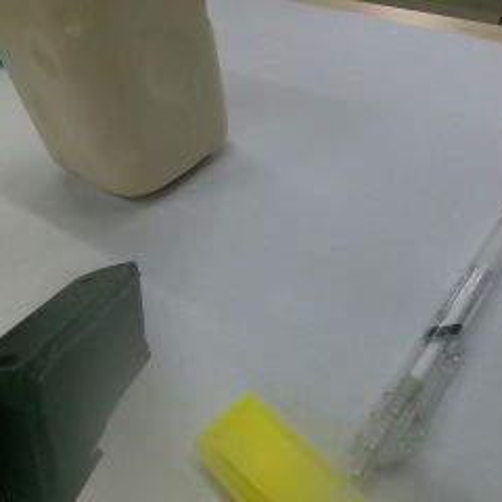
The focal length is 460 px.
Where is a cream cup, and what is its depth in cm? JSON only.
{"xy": [113, 84], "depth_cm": 18.6}
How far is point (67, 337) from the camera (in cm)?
6.7
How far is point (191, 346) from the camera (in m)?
0.17
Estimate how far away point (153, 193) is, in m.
0.24
